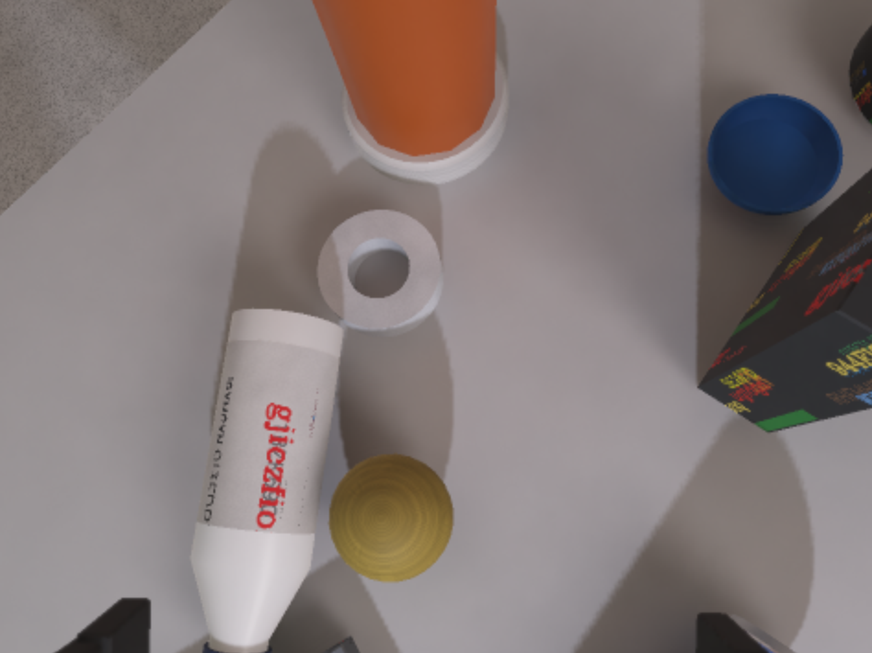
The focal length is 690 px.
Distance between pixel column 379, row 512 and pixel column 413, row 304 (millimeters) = 107
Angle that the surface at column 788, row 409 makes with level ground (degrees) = 90
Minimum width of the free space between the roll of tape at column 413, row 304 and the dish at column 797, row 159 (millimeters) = 143
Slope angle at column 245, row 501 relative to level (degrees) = 5
